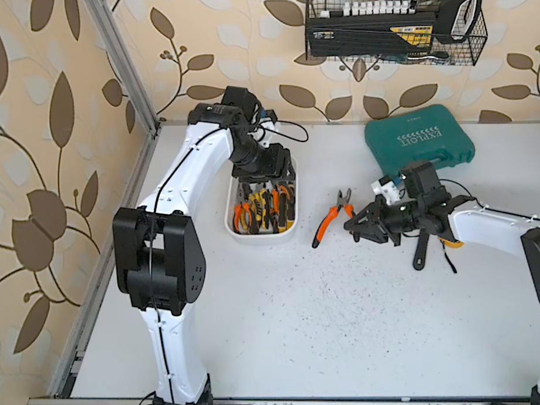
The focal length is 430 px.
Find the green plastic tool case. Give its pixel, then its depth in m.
(428, 137), 1.133 m
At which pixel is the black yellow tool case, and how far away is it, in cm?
(330, 36), 84.6 cm
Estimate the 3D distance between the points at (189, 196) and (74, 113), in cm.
53.7
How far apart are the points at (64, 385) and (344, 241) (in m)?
0.617
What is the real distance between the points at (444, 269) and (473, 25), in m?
0.526
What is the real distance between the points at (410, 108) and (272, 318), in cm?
67.7
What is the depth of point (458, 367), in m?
0.827
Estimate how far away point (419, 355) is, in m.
0.844
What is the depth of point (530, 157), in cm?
115.2
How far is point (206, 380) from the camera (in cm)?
67.9
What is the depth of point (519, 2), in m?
0.984
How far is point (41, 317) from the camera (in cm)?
82.6
